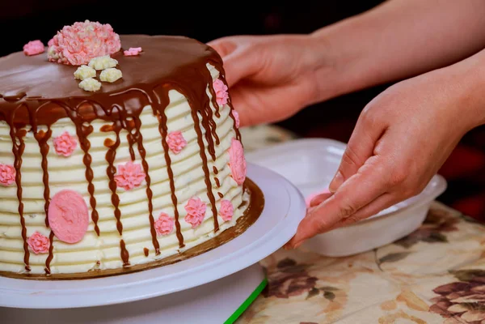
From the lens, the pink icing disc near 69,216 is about 0.764 m away.
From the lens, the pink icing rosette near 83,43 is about 0.817 m away.
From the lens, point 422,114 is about 0.871 m away.
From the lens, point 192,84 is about 0.793 m away.
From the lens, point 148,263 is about 0.781 m away.
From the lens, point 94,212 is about 0.768 m away.
